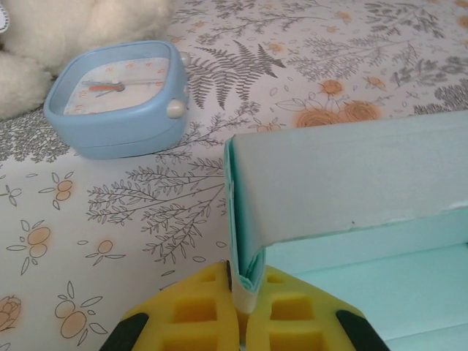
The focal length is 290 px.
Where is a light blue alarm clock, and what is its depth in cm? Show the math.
Pixel: (106, 104)
Edges: (44, 109), (187, 93)
Size in the image = sqrt((187 - 44)**2 + (109 - 93)**2) = 144 px
Actual size ~ 9.3 cm
Depth = focal length * actual size / size in the image = 290 * 9.3 / 144 = 18.7 cm
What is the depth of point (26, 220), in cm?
18.0
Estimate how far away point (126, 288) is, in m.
0.157
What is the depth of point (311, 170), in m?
0.070
